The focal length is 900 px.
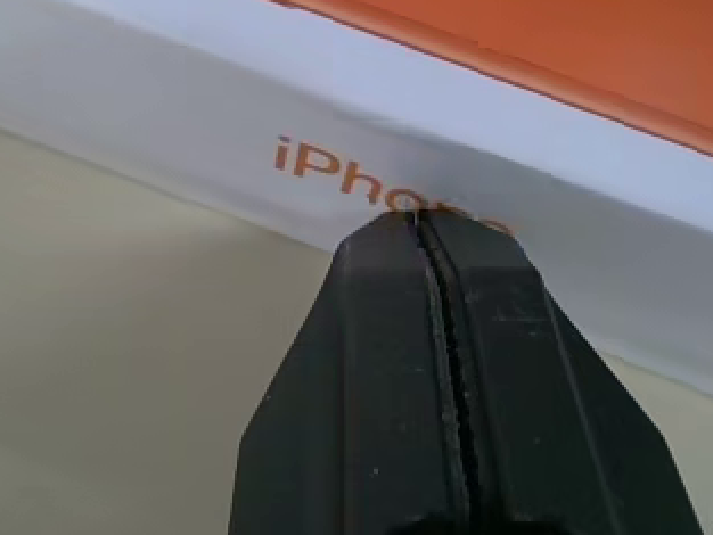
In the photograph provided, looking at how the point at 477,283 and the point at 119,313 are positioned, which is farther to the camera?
the point at 119,313

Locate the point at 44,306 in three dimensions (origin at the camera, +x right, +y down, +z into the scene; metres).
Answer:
(-0.037, 0.004, 0.106)

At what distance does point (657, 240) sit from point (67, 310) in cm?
6.6

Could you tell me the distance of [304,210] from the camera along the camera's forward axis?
0.10 m

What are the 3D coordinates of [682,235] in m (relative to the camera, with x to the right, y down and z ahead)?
(0.031, -0.003, 0.087)

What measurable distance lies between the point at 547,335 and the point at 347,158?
1.22 inches

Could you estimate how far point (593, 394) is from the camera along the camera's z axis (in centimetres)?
6.8

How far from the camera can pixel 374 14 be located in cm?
8.9

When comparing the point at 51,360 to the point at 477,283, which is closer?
the point at 477,283

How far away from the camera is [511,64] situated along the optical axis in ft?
0.29

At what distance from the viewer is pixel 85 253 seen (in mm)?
110

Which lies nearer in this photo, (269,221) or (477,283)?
(477,283)

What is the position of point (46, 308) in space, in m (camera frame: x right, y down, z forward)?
(-0.037, 0.005, 0.106)

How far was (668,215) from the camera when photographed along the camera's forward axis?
8.5 cm

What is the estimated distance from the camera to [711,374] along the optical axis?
114mm

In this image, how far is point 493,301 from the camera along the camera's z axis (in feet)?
0.24

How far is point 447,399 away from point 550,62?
0.04 metres

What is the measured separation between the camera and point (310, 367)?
71 mm

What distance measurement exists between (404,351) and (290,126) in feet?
0.10
